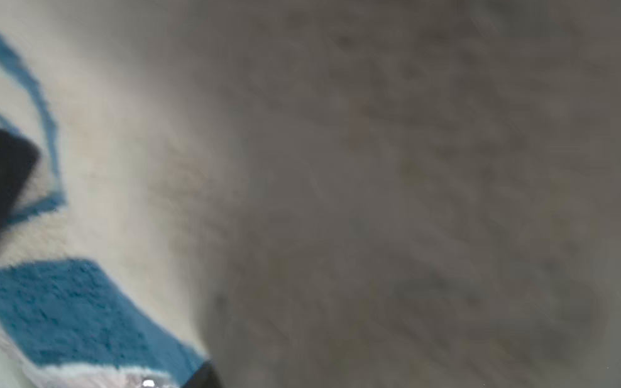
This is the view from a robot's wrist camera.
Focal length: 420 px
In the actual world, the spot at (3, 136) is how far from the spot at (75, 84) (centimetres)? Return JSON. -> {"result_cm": 6.0}
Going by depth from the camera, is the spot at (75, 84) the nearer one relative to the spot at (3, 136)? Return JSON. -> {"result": true}
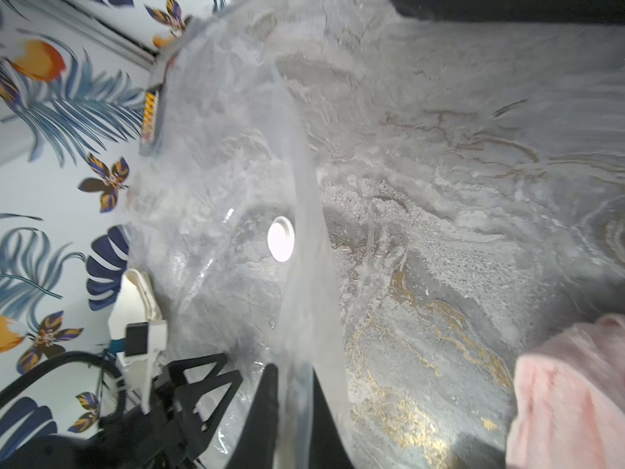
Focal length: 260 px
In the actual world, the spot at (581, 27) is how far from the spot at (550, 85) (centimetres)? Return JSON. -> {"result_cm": 4.3}
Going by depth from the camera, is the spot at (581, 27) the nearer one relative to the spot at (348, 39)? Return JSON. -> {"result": true}
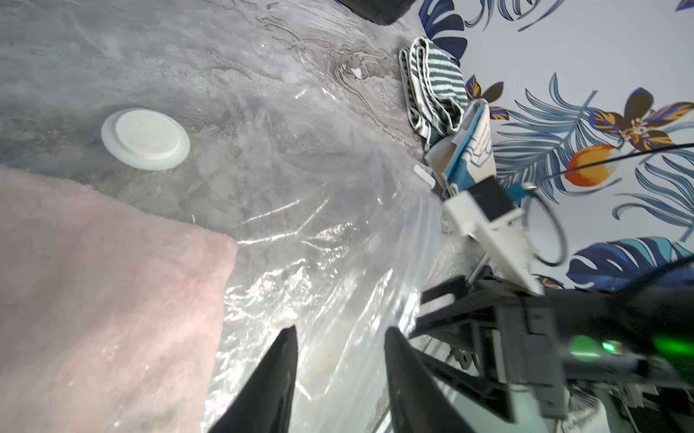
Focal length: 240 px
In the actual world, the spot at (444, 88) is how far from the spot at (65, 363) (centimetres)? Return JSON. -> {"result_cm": 58.6}
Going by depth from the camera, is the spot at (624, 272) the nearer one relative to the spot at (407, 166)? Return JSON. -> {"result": false}
